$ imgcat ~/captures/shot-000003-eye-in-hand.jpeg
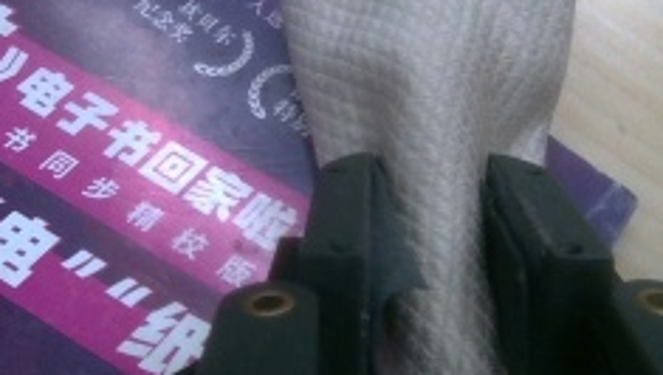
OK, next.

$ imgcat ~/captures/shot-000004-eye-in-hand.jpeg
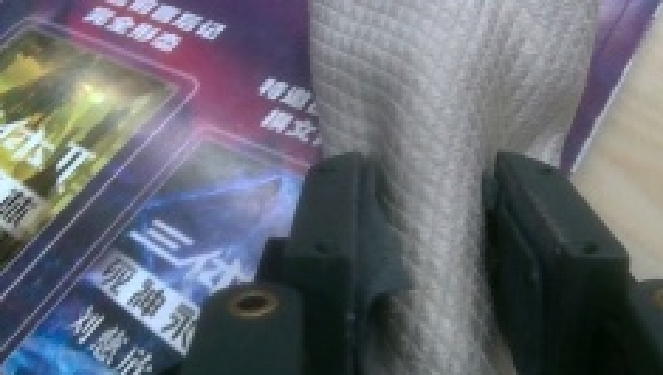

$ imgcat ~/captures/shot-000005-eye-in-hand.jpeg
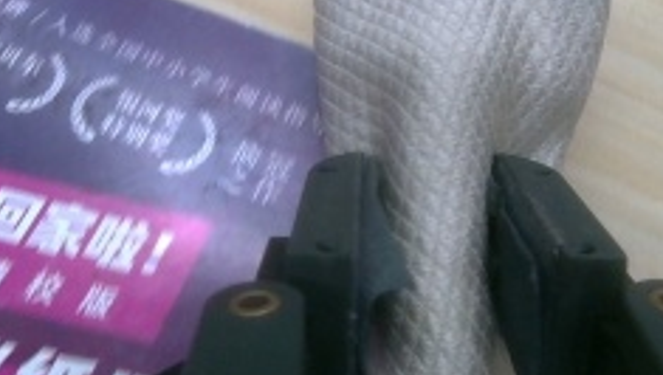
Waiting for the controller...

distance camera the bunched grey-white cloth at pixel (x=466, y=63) 8.8 cm
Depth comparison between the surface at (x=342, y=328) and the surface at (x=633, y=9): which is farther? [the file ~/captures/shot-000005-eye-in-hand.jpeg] The surface at (x=633, y=9)
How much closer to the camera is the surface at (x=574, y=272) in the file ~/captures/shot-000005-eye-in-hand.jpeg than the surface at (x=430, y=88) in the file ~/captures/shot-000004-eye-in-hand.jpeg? 2.2 cm
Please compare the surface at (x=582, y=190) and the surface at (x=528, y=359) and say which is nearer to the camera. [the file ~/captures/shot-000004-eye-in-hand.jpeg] The surface at (x=528, y=359)
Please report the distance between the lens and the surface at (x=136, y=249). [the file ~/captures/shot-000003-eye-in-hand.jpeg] 11.3 cm
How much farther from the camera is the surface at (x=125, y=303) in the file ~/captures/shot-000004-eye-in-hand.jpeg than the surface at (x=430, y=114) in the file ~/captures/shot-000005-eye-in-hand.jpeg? 2.4 cm
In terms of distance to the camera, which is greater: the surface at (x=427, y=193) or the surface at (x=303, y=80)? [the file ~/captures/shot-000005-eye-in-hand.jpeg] The surface at (x=303, y=80)
